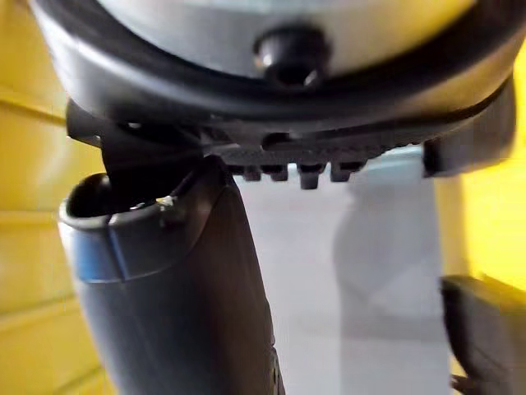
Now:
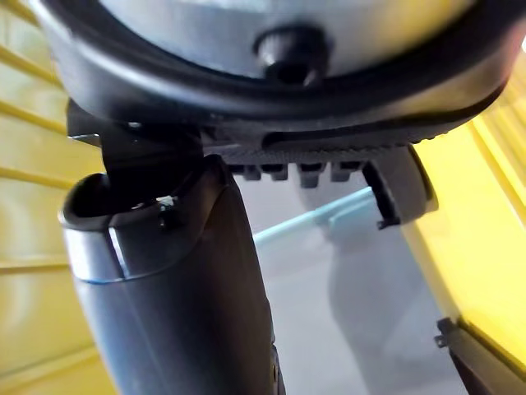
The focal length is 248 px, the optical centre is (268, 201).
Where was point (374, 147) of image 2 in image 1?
on the gripper
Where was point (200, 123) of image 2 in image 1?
on the gripper
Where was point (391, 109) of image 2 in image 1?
on the gripper
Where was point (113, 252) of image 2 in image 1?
on the gripper
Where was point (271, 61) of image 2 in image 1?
moved
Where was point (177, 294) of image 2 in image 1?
on the gripper
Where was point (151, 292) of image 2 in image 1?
on the gripper
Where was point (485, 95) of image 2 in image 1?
on the gripper
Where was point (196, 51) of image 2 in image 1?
moved
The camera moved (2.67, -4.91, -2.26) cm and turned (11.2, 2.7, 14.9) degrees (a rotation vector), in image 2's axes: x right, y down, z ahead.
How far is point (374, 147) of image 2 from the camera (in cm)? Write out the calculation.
Match in image 1: it moves with the camera, so can't triangulate
Estimated depth ≈ 7.5 cm
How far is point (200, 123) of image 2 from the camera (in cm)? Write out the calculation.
Match in image 1: it moves with the camera, so can't triangulate
Estimated depth ≈ 6.3 cm
